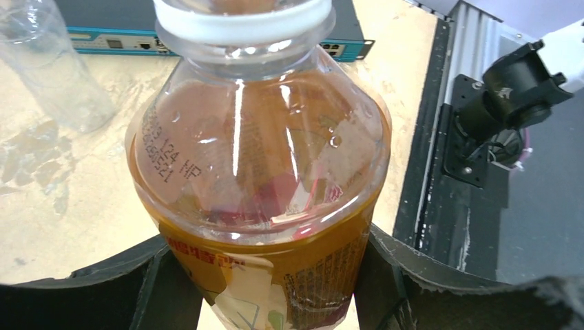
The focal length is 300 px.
Would you say the surface at <25, 198> sits under 70 centimetres away from the camera? Answer: Yes
Would you say the surface at <124, 60> sits under 70 centimetres away from the camera? Answer: Yes
Would you say the surface at <521, 160> sits under 30 centimetres away from the camera? Answer: No
Would you say the surface at <508, 232> sits under 70 centimetres away from the camera? Answer: Yes
Would you say the surface at <69, 212> sits under 70 centimetres away from the camera? Answer: Yes
Would you say the surface at <106, 144> sits under 60 centimetres away from the camera? Answer: Yes
